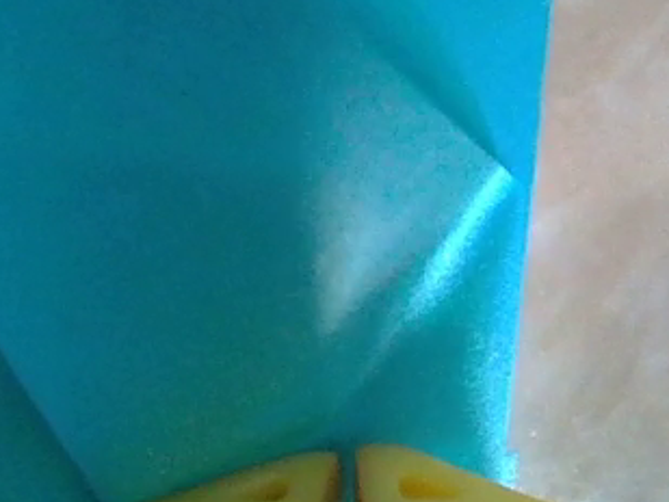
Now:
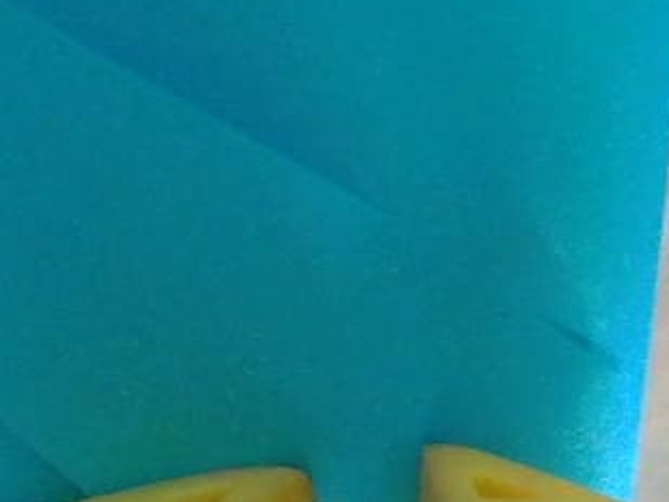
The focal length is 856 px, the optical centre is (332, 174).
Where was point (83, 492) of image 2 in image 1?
on the gripper
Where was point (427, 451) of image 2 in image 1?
on the gripper
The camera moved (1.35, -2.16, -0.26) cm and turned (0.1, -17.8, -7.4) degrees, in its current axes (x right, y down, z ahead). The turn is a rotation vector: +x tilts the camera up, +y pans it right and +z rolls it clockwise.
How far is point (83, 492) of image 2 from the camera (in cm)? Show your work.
In image 1: it moves with the camera, so can't triangulate
Estimated depth ≈ 8.6 cm
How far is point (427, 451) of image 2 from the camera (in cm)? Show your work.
In image 1: it moves with the camera, so can't triangulate
Estimated depth ≈ 8.8 cm
